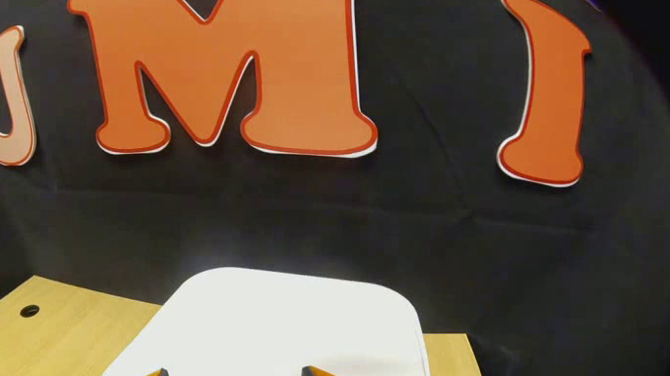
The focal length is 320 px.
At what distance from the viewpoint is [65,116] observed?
0.306m

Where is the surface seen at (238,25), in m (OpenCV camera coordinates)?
(-0.077, -0.190, 0.266)

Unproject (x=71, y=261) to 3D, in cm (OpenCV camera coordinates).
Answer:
(-56.0, 16.5, 47.9)

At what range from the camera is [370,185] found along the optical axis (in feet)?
1.209

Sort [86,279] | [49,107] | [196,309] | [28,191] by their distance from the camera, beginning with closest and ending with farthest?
1. [196,309]
2. [49,107]
3. [28,191]
4. [86,279]

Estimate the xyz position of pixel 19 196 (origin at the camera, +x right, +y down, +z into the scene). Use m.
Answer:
(-0.608, -0.017, 0.385)

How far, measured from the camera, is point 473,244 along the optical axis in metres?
0.408

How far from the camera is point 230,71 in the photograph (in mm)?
290

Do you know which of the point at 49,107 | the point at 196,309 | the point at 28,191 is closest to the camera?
the point at 196,309

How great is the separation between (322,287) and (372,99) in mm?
215

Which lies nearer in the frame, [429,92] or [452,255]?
[429,92]

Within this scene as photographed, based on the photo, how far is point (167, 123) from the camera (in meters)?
0.319

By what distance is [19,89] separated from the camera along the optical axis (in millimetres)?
267

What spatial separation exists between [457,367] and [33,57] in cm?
91.5

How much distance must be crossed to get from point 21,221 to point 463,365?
100.1cm

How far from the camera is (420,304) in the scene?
0.484 meters

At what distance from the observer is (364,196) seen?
1.232 feet

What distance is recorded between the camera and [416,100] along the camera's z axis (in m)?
0.316

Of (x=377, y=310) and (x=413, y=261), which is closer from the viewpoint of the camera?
(x=377, y=310)

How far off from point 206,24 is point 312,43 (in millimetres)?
108

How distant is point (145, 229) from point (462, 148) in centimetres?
46.3

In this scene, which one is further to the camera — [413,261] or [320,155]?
[413,261]

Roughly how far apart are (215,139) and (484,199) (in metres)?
0.337
